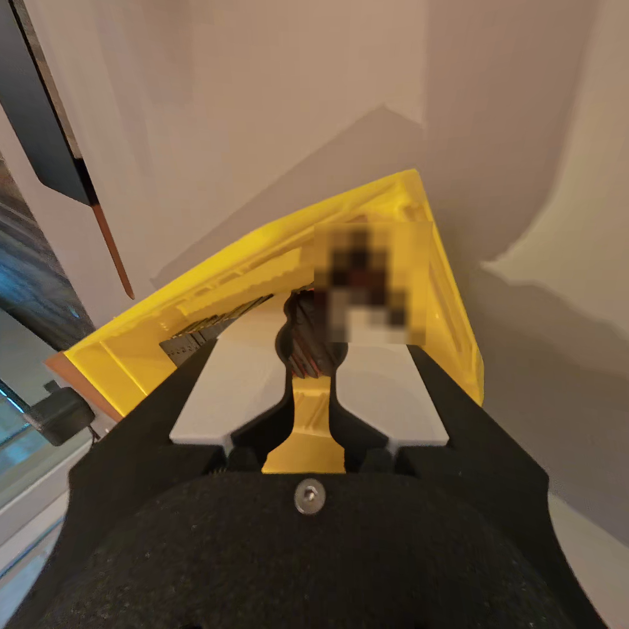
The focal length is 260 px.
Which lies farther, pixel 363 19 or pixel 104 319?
pixel 104 319

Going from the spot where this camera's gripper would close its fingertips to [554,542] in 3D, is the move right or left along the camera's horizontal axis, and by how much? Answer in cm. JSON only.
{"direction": "right", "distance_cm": 4.4}

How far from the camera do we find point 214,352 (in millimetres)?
87

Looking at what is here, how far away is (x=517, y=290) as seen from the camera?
13.0 cm

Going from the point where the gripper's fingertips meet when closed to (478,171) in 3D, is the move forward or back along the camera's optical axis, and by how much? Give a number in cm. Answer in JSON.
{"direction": "back", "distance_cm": 3.0}

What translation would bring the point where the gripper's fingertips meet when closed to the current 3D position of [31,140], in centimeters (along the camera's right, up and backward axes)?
(-28.5, 16.7, -12.3)

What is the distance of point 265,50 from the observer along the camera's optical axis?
0.128m

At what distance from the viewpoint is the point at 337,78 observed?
0.395 feet

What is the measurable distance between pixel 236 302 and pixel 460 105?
0.194 m

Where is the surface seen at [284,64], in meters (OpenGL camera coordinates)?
(-0.014, 0.121, -0.127)

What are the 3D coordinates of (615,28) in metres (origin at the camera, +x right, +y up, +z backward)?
(0.092, 0.087, -0.080)

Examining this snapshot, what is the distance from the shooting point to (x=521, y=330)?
13.8cm

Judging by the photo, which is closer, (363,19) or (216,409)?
(216,409)

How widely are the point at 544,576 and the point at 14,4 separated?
394 mm

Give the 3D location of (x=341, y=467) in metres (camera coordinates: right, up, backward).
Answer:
(0.013, -0.072, -0.124)

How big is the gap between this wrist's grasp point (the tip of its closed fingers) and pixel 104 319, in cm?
47.0

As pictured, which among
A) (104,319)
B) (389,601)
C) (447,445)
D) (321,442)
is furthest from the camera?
(104,319)

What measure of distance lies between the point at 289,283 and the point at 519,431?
0.585 feet

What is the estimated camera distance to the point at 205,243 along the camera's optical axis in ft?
0.731

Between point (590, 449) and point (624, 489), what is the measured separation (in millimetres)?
33

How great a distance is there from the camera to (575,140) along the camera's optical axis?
0.313ft

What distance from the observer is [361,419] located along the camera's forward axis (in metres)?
0.067

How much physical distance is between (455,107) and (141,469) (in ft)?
0.517

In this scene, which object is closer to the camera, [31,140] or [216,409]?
[216,409]

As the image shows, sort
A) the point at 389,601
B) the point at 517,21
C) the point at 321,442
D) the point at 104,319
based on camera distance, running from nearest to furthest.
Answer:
1. the point at 389,601
2. the point at 517,21
3. the point at 321,442
4. the point at 104,319

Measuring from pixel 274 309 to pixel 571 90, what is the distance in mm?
130

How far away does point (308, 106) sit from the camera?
0.132m
